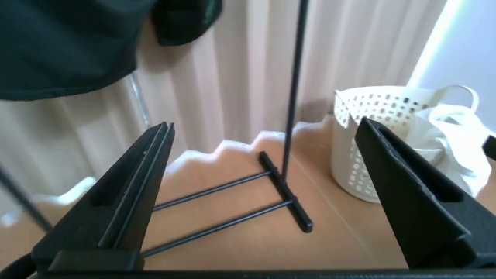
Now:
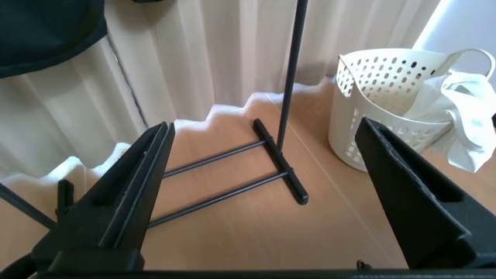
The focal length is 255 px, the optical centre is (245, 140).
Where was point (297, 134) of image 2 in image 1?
[301, 166]
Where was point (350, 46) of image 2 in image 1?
[348, 86]
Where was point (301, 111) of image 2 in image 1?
[305, 145]
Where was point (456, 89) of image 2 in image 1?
[445, 120]
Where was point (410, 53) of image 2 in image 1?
[402, 90]
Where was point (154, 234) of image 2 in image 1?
[159, 260]
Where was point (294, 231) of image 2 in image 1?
[298, 258]
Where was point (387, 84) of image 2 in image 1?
[384, 119]
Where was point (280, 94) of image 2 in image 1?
[285, 129]
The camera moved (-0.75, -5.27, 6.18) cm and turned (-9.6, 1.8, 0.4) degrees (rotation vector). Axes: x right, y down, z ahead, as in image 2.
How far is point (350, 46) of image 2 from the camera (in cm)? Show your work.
In image 1: (348, 86)
Lens distortion: small
With the camera's turn undone = (348, 86) rotated by (9.6, -1.8, -0.4) degrees = (343, 40)
Parallax in x = 343 - 350 = -7 px, too small to triangulate
Depth ≈ 116.9 cm
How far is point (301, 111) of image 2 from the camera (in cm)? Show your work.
In image 1: (305, 145)
Lens distortion: small
With the camera's turn undone = (305, 145) rotated by (9.6, -1.8, -0.4) degrees = (297, 102)
Parallax in y = 102 - 111 = -9 px, too small to triangulate
Depth ≈ 118.2 cm
